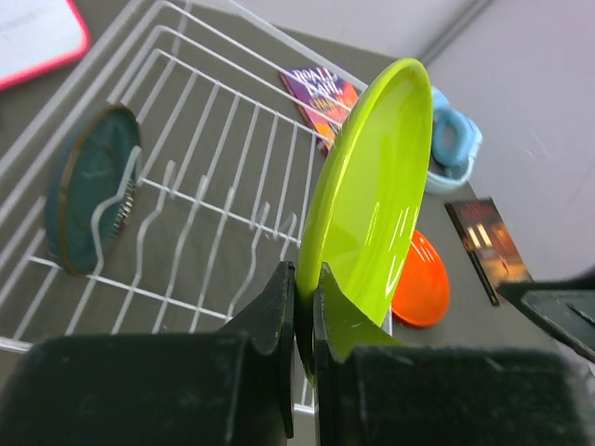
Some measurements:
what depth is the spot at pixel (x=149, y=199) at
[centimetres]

Approximately 37.6 cm.

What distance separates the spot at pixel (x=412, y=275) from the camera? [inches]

Approximately 20.2 in.

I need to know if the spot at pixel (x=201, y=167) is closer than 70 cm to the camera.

Yes.

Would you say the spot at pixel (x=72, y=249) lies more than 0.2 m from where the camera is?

Yes.

